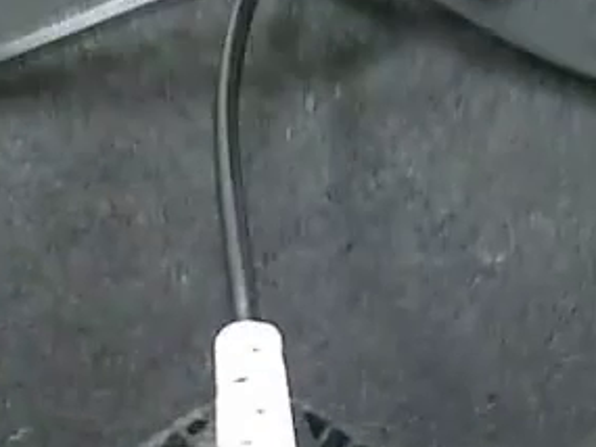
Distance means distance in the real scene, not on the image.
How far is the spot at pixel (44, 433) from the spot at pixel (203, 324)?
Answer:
1.2 inches
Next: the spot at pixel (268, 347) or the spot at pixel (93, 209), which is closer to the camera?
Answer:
The spot at pixel (268, 347)
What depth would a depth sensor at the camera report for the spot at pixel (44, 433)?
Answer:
6.0 inches
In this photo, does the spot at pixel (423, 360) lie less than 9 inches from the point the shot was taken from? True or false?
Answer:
True
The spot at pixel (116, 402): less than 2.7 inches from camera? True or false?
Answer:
False
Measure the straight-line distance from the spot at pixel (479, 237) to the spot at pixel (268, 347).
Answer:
2.1 inches
